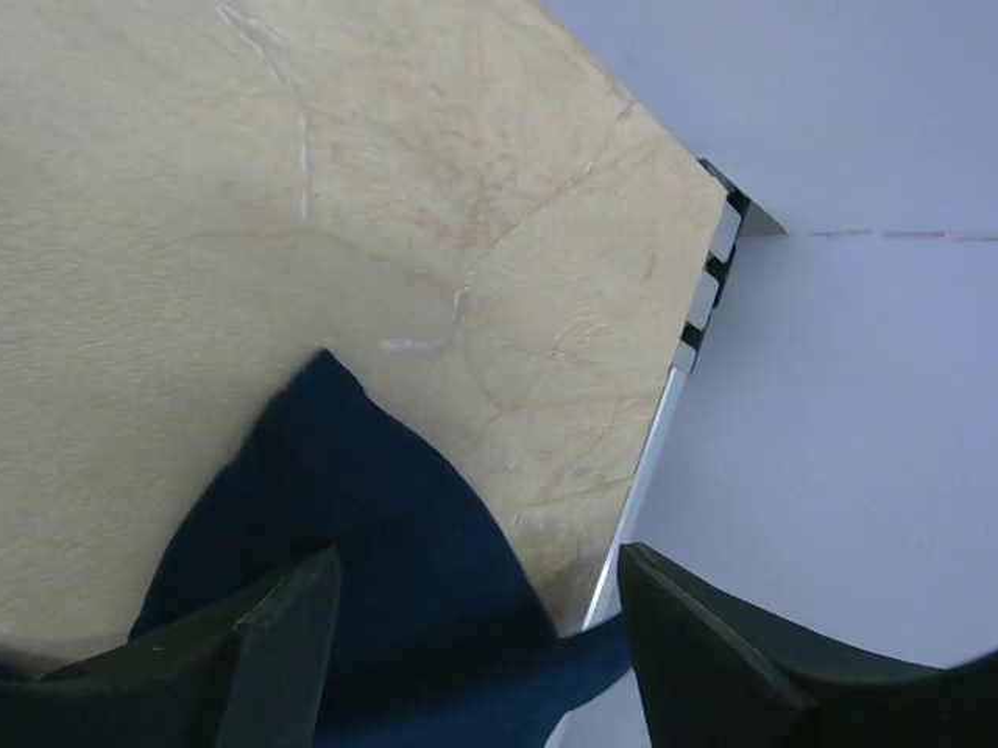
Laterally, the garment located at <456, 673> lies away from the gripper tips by 0.7 cm left.
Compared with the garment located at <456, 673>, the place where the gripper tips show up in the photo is higher.
